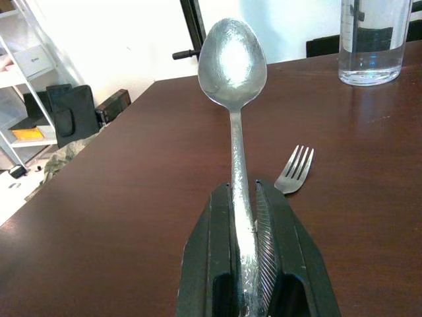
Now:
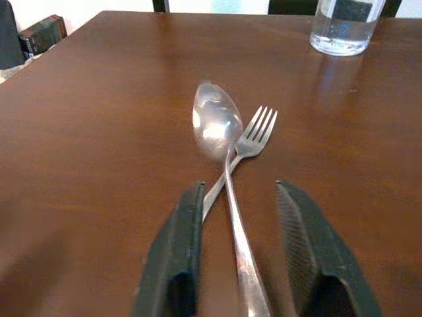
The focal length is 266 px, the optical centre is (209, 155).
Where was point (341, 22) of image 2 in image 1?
[368, 54]
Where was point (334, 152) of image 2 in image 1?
[369, 180]
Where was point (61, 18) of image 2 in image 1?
[126, 91]
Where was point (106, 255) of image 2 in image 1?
[155, 287]
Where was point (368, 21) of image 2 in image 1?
[393, 48]
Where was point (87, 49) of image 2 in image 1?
[143, 114]
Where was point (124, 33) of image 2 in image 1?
[173, 96]
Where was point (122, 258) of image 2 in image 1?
[168, 289]
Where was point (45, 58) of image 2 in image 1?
[111, 126]
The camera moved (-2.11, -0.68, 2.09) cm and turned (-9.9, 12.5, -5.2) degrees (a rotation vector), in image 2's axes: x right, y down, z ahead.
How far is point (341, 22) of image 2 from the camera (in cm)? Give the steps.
Match in image 1: (368, 54)
Lens distortion: small
With the camera's turn undone = (368, 54) rotated by (9.9, -12.5, 5.2) degrees = (316, 24)
Disparity in x = 316 − 341 = -25 px
Pixels from centre = 316 − 209 = 107 px
Depth = (focal length × move right − pixels from centre × move ahead) / disparity = (266 × (-2.11) − 107 × 2.09) / (-25) = (-561.26 − 223.63) / (-25) = -784.89 / (-25) = 31.4 cm
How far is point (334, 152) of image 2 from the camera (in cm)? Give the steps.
Match in image 1: (369, 180)
Lens distortion: small
With the camera's turn undone = (369, 180) rotated by (9.9, -12.5, 5.2) degrees = (297, 144)
Disparity in x = 297 − 334 = -37 px
Pixels from centre = 297 − 209 = 88 px
Depth = (focal length × move right − pixels from centre × move ahead) / disparity = (266 × (-2.11) − 88 × 2.09) / (-37) = (-561.26 − 183.92) / (-37) = -745.18 / (-37) = 20.1 cm
